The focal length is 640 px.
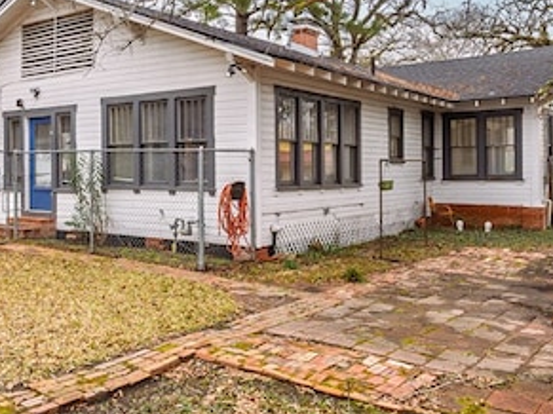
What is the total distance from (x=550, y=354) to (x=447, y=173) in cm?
1002

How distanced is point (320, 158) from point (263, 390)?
6800 mm

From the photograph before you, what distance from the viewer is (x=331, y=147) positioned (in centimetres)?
1126

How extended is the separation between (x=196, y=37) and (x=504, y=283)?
16.8 feet

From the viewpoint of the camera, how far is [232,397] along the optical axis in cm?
421

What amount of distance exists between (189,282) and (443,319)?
2902mm

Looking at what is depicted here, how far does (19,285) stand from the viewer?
7.11 metres

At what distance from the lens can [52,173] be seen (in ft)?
36.7

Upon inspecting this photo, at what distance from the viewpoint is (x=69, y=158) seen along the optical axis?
36.2 ft

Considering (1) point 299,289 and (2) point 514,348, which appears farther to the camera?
(1) point 299,289

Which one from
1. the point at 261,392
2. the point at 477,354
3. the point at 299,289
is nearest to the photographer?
the point at 261,392

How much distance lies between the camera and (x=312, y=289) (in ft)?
25.2

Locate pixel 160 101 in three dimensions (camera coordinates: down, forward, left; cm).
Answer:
(-170, 1008, 187)

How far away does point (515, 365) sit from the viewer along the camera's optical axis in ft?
16.9

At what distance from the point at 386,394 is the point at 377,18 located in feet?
61.3

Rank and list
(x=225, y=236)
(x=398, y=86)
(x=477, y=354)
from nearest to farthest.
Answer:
(x=477, y=354)
(x=225, y=236)
(x=398, y=86)

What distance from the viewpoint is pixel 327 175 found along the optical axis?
441 inches

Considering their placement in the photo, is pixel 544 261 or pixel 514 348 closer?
pixel 514 348

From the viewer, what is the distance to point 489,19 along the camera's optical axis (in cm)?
1683

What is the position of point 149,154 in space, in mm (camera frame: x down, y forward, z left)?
(-850, 10197, 2081)

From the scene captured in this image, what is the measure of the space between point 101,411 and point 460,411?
217 cm

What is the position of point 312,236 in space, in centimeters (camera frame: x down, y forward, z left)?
(46, 1058, -52)

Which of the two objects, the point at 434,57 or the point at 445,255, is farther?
the point at 434,57
